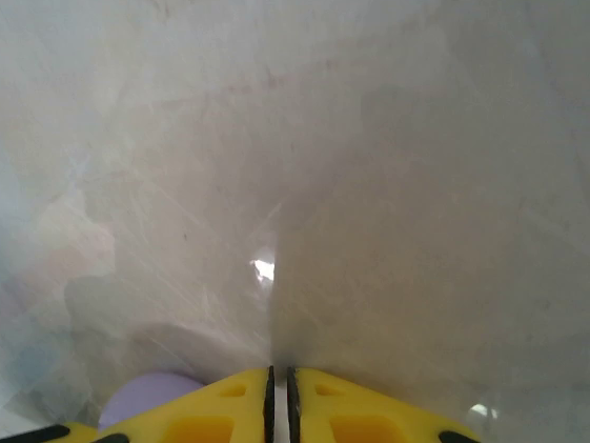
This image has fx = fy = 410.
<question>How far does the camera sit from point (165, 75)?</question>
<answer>Roughly 7 cm.</answer>
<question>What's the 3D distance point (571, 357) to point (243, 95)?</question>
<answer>Roughly 6 cm.</answer>
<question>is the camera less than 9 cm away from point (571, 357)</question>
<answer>Yes.</answer>
